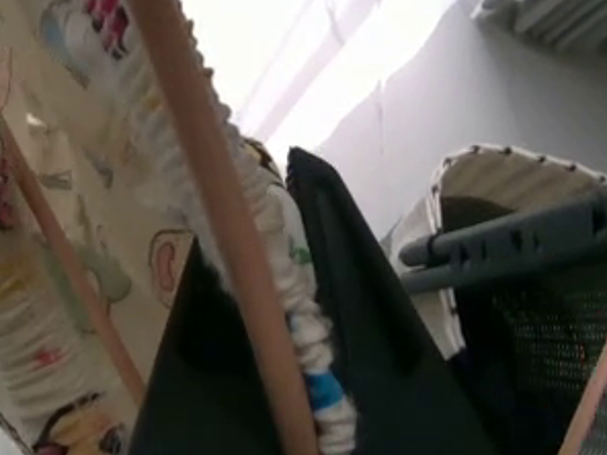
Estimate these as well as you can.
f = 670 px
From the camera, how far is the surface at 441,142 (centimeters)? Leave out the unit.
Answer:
124
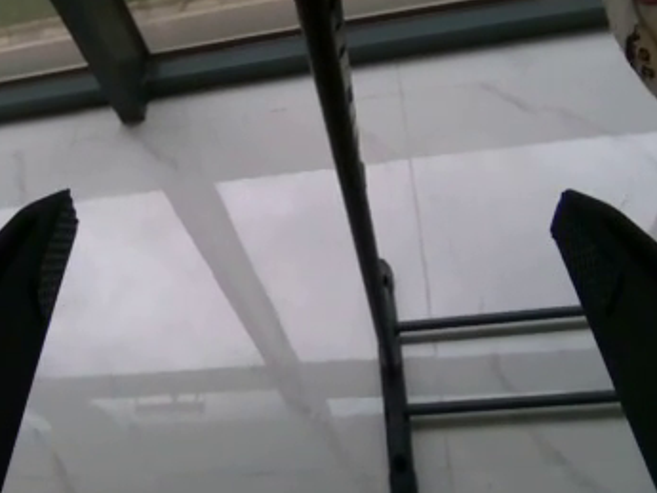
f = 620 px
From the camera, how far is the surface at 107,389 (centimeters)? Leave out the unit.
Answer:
111
